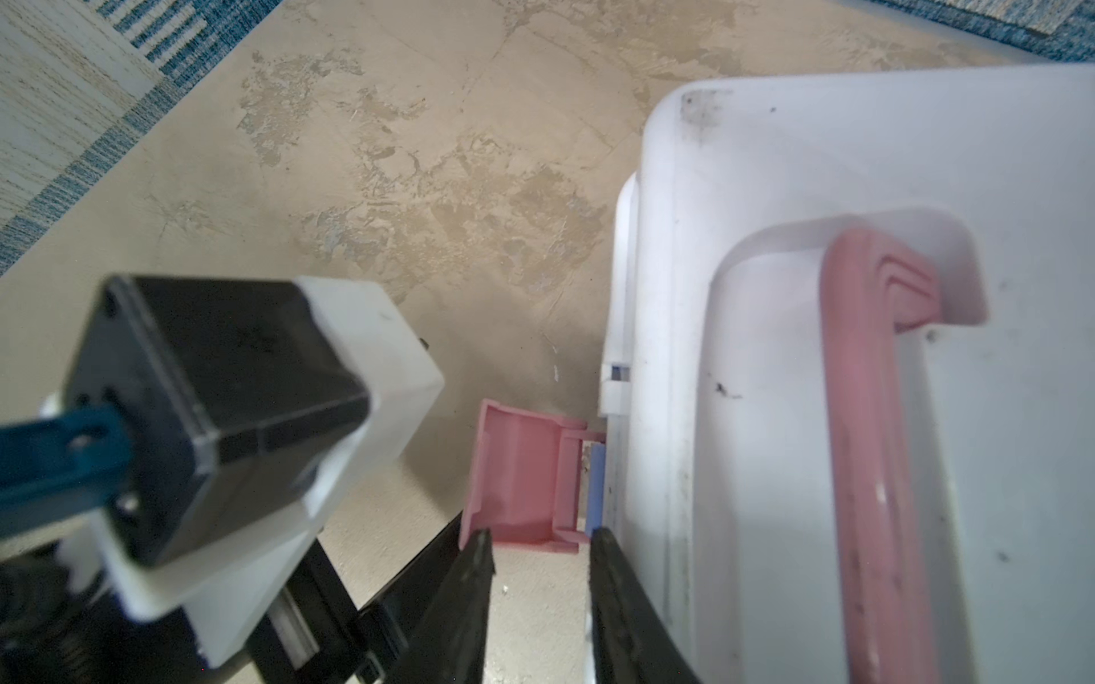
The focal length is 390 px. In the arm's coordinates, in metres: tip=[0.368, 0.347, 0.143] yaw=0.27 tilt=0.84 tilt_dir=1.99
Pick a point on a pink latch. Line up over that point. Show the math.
Pink latch: pixel (520, 473)
Where the gripper would land: (563, 532)
Error right in the picture ~ -0.015 m
Error up in the picture ~ 0.021 m
Picture right, in the arm's axes = (cos(yaw), sin(yaw)) = (cos(0.27), sin(0.27)) = (0.964, 0.267)
Picture up, in the arm's axes = (-sin(yaw), cos(yaw)) = (-0.267, 0.964)
Move = error right * picture right + error up * picture up = -0.015 * (0.964, 0.267) + 0.021 * (-0.267, 0.964) = (-0.020, 0.016) m
Goal = tip + move = (0.368, 0.347) + (-0.020, 0.016) = (0.348, 0.363) m
Length of the move = sqrt((-0.020)**2 + 0.016**2) = 0.026 m
Lined up already (within 0.02 m)? 0.026 >= 0.02, so no
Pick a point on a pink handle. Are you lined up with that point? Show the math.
Pink handle: pixel (877, 415)
Where the gripper would land: (563, 532)
Error right in the picture ~ 0.067 m
Error up in the picture ~ 0.026 m
Picture right, in the arm's axes = (cos(yaw), sin(yaw)) = (cos(0.27), sin(0.27)) = (0.964, 0.267)
Picture up, in the arm's axes = (-sin(yaw), cos(yaw)) = (-0.267, 0.964)
Move = error right * picture right + error up * picture up = 0.067 * (0.964, 0.267) + 0.026 * (-0.267, 0.964) = (0.058, 0.043) m
Goal = tip + move = (0.368, 0.347) + (0.058, 0.043) = (0.426, 0.390) m
Length of the move = sqrt(0.058**2 + 0.043**2) = 0.072 m
Lined up (within 0.02 m)? 0.072 >= 0.02, so no
